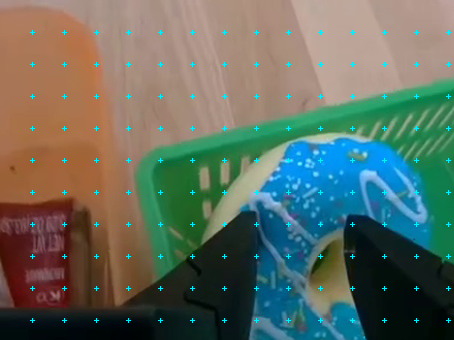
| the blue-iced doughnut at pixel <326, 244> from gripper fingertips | 1 cm |
